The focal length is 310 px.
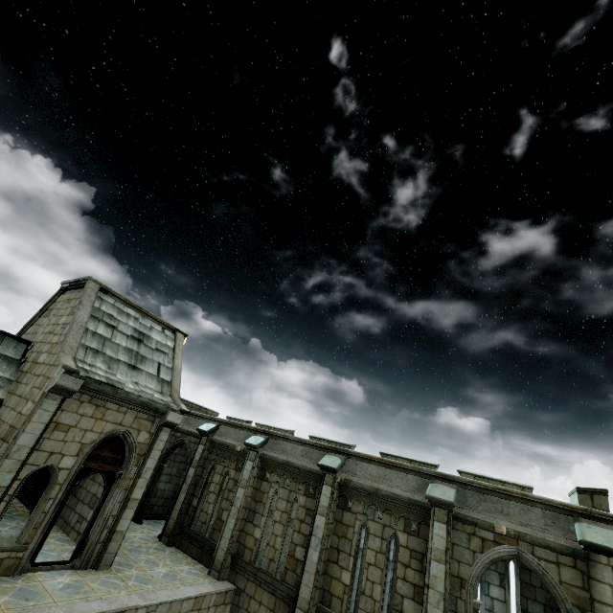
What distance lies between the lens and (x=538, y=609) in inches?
365

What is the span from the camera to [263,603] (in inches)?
401

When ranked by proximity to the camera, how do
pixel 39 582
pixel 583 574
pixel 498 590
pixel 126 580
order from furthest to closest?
1. pixel 498 590
2. pixel 126 580
3. pixel 39 582
4. pixel 583 574

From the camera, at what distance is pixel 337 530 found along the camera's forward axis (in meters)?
10.3

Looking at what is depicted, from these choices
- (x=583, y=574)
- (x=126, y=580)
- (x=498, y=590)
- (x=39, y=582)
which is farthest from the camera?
(x=498, y=590)

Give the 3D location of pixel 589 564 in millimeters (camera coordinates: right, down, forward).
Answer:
(6421, 5856, 6953)

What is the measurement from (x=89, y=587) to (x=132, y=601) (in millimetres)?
1247

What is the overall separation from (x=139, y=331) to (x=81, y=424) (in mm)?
4070

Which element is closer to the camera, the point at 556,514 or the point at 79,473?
the point at 556,514

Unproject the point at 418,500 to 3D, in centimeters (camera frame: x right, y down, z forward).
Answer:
(342, 595, 940)

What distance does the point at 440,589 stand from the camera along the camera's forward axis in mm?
8062

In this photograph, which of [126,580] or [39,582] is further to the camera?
[126,580]

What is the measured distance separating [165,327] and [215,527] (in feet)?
28.2

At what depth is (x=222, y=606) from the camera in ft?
34.0

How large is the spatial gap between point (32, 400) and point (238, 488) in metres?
7.84

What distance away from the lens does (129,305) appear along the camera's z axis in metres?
12.5

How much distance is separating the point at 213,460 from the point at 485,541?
11030 mm

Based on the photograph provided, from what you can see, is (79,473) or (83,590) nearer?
(83,590)

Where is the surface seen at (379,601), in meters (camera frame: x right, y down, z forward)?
(2.11, 8.51, 8.83)

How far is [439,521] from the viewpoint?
28.9 feet

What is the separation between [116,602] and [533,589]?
12142 millimetres

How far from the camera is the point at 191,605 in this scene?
30.8ft

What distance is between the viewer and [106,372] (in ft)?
33.2
